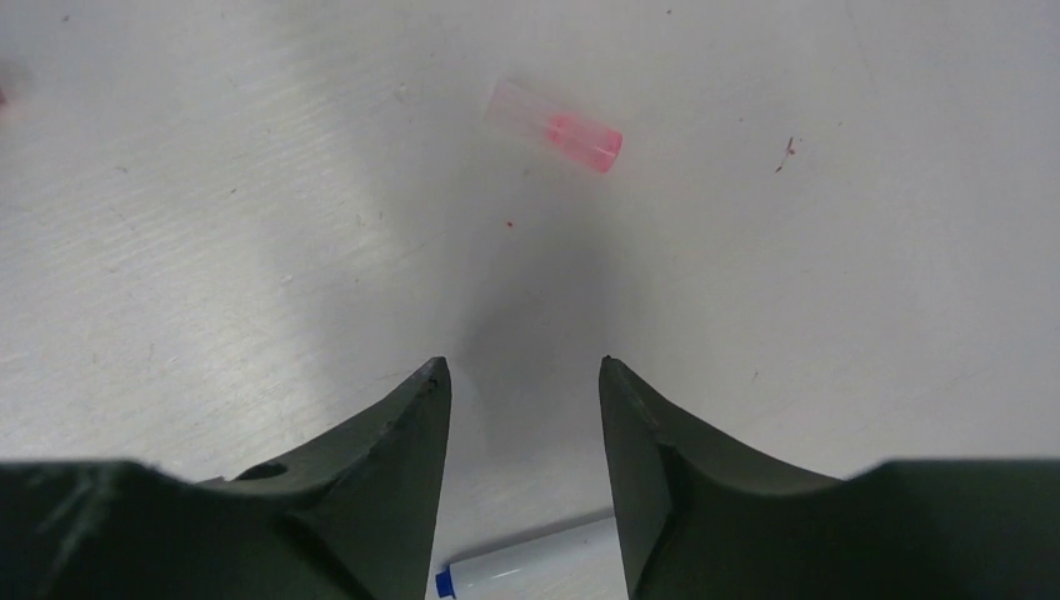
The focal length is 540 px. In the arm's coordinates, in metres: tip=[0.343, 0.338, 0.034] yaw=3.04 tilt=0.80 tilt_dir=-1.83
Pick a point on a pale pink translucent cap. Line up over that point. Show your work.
Pale pink translucent cap: at (520, 111)
Spot straight below the gripper: (519, 358)
Offset right in the picture ≈ 0.000 m
Offset up in the picture ≈ 0.072 m
Picture right, in the arm's axes = (cos(yaw), sin(yaw)) = (cos(3.04), sin(3.04)) = (-0.995, 0.101)
Picture up, in the arm's axes = (-sin(yaw), cos(yaw)) = (-0.101, -0.995)
Move = offset right × picture right + offset up × picture up = 0.000 × (-0.995, 0.101) + 0.072 × (-0.101, -0.995) = (-0.007, -0.072) m
Goal = tip + move = (0.343, 0.338) + (-0.007, -0.072) = (0.336, 0.266) m
Length of the move = √((-0.007)² + (-0.072)²) = 0.072 m
Lined up before moving (within 0.02 m)? 0.072 ≥ 0.02, so no
